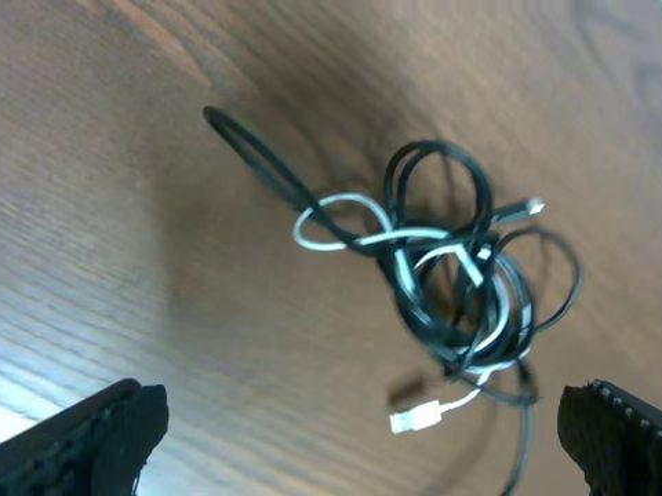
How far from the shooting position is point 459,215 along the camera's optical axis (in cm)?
30.1

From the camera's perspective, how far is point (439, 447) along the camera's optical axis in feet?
0.925

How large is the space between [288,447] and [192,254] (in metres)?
0.117

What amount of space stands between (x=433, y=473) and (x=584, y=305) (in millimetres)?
178

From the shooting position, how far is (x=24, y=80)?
21.5 cm

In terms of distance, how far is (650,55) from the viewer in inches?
15.58

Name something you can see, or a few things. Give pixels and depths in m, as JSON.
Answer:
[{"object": "small flat white plug", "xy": [414, 416], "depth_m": 0.254}]

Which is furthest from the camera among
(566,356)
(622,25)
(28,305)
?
(622,25)

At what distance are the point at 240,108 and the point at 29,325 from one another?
14.7 centimetres

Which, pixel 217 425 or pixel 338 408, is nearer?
pixel 217 425

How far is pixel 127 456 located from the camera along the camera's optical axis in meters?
0.091

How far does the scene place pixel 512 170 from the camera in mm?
322

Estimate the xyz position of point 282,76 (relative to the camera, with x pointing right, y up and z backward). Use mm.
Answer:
(-28, 99, -261)

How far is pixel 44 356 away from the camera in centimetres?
21.0

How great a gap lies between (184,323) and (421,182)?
0.167 m

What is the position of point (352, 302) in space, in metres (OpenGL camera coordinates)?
(0.013, -0.032, -0.267)

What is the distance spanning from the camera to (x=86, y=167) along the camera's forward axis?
222 millimetres

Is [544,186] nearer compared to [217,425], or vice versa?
[217,425]
